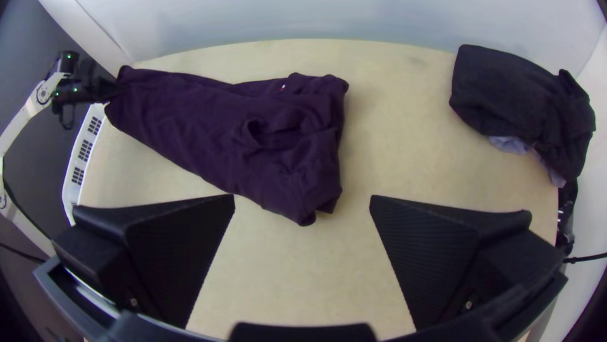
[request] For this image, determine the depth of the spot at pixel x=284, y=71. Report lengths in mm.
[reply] It's 374 mm away.
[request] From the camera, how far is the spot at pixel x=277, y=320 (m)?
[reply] It's about 0.219 m away.
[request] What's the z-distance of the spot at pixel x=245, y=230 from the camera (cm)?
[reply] About 28.0 cm.
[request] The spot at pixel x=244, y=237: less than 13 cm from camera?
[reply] Nope
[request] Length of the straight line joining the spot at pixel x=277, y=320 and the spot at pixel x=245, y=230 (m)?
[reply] I'd say 0.137 m.
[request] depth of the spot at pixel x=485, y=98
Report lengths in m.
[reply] It's about 0.210 m away.
